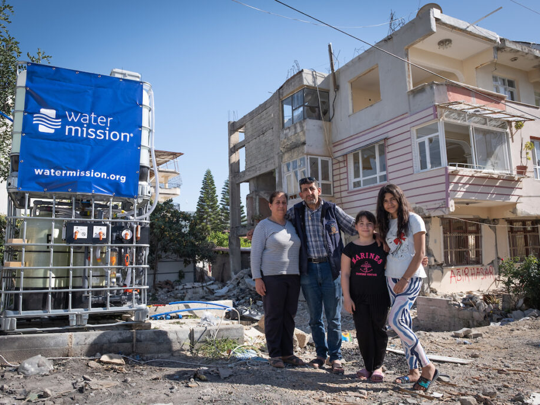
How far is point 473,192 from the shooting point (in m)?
13.0

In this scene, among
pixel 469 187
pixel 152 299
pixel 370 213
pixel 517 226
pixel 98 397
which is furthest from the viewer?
pixel 152 299

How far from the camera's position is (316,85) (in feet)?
58.7

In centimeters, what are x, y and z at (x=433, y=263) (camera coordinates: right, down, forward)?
(560, 209, 1347)

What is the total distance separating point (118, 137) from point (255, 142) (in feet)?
51.5

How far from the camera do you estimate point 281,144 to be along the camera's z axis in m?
18.5

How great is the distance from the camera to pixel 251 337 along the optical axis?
5986 millimetres

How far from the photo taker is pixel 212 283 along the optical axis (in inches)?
890

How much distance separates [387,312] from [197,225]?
769 inches

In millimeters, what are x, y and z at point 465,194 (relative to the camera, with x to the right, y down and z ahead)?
(6292, -269, 12724)

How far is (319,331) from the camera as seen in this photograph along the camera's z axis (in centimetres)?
451

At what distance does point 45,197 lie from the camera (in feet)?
17.9

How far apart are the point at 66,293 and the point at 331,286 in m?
3.65

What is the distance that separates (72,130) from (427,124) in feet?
37.4

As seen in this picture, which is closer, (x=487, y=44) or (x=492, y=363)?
(x=492, y=363)

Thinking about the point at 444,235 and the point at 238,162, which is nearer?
the point at 444,235

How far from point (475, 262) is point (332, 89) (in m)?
9.29

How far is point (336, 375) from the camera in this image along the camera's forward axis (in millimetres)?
4214

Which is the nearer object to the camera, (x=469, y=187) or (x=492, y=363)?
(x=492, y=363)

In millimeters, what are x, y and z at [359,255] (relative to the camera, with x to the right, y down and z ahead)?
(943, 563, 4126)

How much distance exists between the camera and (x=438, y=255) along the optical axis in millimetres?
13531

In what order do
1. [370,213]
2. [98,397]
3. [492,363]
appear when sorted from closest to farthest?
[98,397]
[370,213]
[492,363]

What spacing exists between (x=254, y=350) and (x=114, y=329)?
1.94 metres
